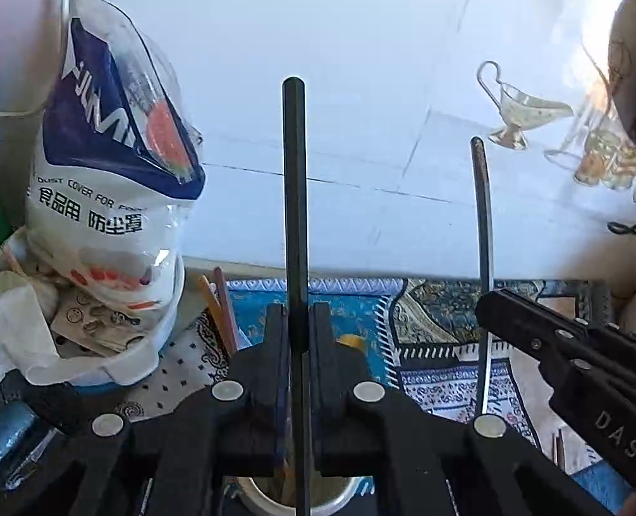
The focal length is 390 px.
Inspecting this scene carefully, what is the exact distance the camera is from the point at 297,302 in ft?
0.391

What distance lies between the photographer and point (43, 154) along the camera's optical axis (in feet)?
0.735

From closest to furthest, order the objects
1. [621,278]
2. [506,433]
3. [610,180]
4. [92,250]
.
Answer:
[506,433] < [92,250] < [610,180] < [621,278]

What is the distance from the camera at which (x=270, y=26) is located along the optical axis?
0.264m

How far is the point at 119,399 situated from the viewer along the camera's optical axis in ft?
0.972

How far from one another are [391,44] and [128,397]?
1.248ft

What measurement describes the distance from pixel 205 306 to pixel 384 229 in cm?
22.1

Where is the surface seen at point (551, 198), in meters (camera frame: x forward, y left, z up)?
(0.410, -0.287, 0.066)

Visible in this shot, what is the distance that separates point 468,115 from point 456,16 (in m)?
0.099

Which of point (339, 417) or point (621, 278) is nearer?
point (339, 417)

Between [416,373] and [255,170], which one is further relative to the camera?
[416,373]

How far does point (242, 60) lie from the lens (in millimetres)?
283

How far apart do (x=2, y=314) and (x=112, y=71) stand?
8.02 inches

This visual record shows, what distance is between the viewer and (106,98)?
18.8 centimetres

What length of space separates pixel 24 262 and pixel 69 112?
0.190m

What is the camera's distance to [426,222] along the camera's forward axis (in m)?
0.422

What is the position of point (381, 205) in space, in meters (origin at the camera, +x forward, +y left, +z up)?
(0.402, -0.067, 0.054)

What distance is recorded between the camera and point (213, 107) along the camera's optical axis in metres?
0.310

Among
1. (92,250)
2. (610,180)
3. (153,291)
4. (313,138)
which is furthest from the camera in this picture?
(610,180)

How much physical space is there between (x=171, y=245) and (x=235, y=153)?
10.9 cm

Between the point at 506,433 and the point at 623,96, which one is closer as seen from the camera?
the point at 506,433

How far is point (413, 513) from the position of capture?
5.1 cm

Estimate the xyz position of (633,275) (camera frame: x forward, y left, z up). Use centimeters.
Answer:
(54.8, -58.7, -5.1)
